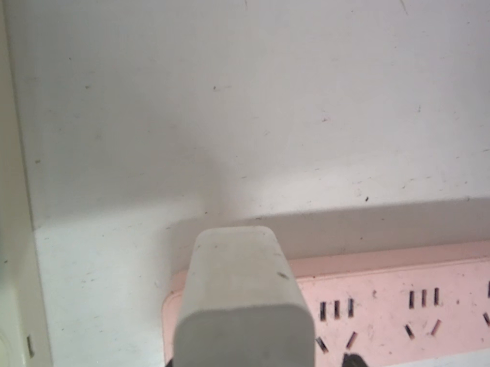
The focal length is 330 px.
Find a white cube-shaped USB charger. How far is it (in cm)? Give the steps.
Pixel: (243, 332)
Edges: (175, 354), (313, 354)
Size in the image = 313 - 175 = 138 px
True size ≈ 3.0 cm
Depth = focal length * true size / size in the image = 330 * 3.0 / 138 = 7.2 cm
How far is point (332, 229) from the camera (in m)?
0.17
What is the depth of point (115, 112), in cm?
13.9
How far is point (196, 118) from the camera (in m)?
0.15
